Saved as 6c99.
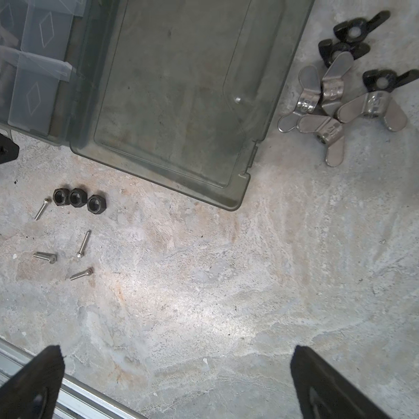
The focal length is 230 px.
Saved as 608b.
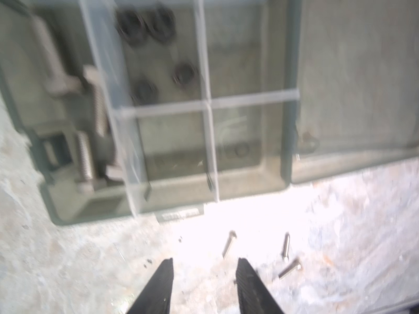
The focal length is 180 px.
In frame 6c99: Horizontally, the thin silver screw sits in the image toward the left.
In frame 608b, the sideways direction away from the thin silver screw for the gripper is left.
